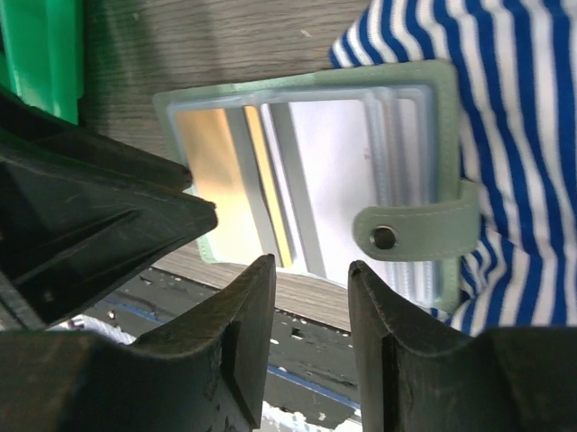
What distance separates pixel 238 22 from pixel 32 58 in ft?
0.35

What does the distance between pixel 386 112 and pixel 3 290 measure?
141 millimetres

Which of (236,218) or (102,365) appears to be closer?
(102,365)

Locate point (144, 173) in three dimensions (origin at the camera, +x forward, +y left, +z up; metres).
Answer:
(0.204, 0.072, 0.022)

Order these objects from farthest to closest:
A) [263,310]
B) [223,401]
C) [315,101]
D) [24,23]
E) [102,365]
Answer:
[24,23]
[315,101]
[263,310]
[223,401]
[102,365]

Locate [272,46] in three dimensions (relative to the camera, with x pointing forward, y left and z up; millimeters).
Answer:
(165, 6, 71)

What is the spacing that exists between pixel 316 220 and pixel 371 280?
6.3 centimetres

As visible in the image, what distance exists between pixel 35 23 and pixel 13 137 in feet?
0.27

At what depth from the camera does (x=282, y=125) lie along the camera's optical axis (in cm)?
16.3

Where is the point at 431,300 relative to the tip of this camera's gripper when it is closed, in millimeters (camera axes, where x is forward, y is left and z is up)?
(7, -51, -15)

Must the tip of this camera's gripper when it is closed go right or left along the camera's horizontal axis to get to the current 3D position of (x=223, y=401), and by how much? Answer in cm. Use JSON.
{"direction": "left", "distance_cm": 2.0}

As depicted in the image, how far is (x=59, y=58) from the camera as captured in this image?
0.653 ft

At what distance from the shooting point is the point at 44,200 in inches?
5.67

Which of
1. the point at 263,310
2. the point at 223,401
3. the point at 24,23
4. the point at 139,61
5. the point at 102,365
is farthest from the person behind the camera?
the point at 139,61

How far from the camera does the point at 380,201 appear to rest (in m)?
0.14

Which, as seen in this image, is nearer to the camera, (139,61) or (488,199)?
(488,199)

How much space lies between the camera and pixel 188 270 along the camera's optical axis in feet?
0.95

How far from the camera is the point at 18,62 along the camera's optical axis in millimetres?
199

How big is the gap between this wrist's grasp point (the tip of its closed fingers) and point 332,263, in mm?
33

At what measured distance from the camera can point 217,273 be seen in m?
0.27

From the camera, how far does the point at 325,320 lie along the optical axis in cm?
23.0

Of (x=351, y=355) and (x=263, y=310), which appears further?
(x=351, y=355)

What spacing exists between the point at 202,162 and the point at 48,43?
0.09 meters

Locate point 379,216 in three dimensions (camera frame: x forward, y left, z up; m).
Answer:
(0.130, -0.031, 0.000)

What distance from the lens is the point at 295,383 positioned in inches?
10.86

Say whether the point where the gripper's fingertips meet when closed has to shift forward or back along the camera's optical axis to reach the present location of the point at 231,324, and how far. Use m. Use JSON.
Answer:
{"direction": "back", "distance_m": 0.065}

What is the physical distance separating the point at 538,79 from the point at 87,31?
228 millimetres
